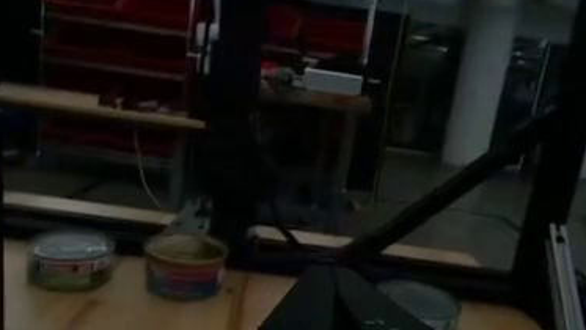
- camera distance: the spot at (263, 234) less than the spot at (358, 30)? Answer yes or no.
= Yes
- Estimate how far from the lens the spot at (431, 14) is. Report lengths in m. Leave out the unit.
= 4.56
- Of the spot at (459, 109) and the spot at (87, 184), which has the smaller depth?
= spot at (87, 184)
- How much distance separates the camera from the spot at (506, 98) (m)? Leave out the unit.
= 4.56
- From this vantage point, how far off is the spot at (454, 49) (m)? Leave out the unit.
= 4.57
